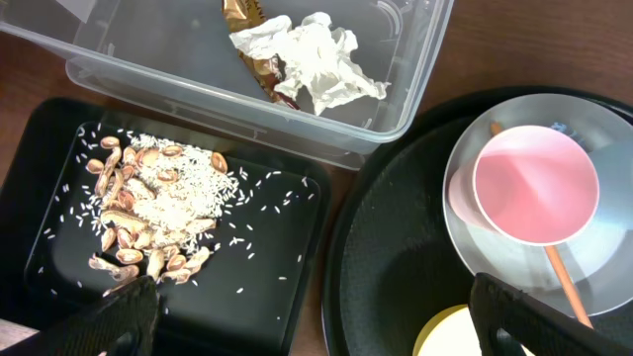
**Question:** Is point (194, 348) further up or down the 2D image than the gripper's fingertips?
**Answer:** down

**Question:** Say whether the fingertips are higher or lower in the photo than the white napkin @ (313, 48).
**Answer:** lower

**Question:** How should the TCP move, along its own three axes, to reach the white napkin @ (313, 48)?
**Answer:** 0.3 centimeters to the left, 5.2 centimeters up, 21.9 centimeters forward

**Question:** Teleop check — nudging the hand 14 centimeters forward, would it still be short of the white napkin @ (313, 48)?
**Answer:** yes

